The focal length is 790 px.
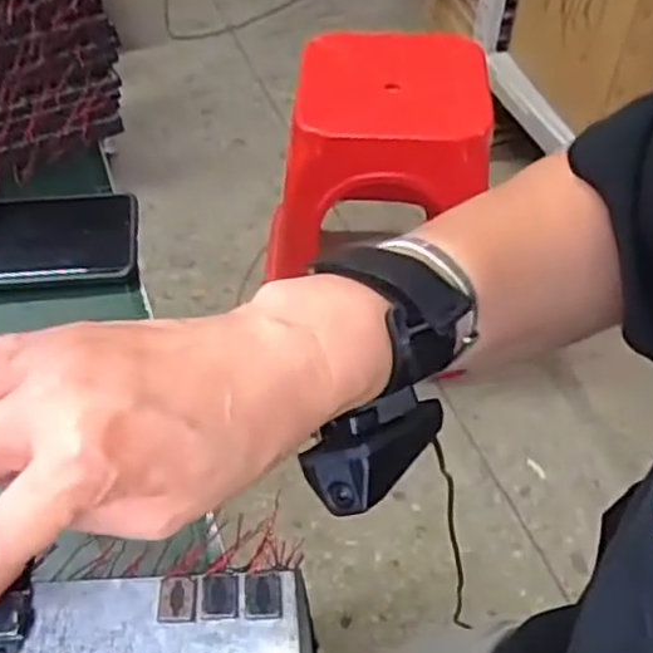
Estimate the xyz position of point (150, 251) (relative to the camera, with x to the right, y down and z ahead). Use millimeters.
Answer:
(-338, -141, 1495)

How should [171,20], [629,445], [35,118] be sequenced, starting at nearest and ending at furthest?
1. [35,118]
2. [629,445]
3. [171,20]

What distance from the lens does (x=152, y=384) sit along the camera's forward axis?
0.798ft

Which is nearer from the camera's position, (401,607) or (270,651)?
(270,651)

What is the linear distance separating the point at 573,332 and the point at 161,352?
0.671ft

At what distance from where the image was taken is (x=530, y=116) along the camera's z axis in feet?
4.69

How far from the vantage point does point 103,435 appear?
0.23m

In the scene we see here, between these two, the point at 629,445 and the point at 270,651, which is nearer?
the point at 270,651

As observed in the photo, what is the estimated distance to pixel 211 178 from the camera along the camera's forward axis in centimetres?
168.4

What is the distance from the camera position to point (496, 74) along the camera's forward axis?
1.47m

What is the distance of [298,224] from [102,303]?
78.6 cm

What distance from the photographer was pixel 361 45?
1.20m

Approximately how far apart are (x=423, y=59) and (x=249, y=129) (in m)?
0.69

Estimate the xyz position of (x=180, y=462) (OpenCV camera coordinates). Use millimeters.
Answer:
(-45, 42, 237)

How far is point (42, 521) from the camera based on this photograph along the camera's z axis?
22.5cm

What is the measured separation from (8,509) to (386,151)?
3.058 ft

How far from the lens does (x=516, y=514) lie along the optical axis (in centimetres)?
116.5

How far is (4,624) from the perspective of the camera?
24.7 centimetres

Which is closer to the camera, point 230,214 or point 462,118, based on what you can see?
point 462,118

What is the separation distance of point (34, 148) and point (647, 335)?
38.5 centimetres

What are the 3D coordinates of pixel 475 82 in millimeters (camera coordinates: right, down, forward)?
(200, -332, 1153)

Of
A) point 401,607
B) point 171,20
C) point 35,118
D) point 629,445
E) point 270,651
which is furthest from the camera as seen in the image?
point 171,20

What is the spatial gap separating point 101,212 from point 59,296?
0.216 ft
